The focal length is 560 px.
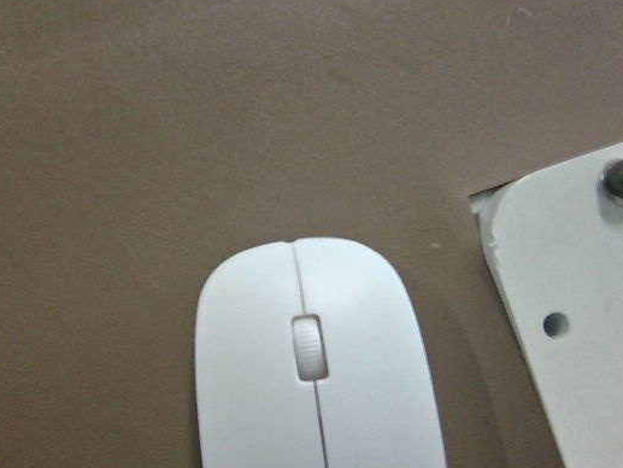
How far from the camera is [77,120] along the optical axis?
15.7cm

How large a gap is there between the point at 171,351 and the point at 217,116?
6.7 centimetres

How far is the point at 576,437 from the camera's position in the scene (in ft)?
0.48

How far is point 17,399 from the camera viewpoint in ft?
0.49

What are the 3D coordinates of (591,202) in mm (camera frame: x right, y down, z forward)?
(75, -9, 152)

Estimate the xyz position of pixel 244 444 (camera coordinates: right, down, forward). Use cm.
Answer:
(-1.5, 4.8, 12.7)

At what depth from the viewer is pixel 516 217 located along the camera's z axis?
0.15 meters

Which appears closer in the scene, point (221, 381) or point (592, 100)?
point (221, 381)

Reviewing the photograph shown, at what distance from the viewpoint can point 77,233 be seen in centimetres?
15.4

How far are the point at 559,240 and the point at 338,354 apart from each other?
2.68 inches

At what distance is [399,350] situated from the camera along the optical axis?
0.13 metres

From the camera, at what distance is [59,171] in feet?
0.51

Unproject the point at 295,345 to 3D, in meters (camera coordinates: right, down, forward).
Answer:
(-0.004, 0.026, 0.132)

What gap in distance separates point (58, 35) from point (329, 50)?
7.8cm

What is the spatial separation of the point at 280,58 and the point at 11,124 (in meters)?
0.08

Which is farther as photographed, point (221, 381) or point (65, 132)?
point (65, 132)

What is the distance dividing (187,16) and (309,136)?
5.0 cm

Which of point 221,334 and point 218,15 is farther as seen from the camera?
point 218,15

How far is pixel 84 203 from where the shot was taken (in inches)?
6.12

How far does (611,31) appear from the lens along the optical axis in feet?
0.55

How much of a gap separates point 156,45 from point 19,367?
0.320ft
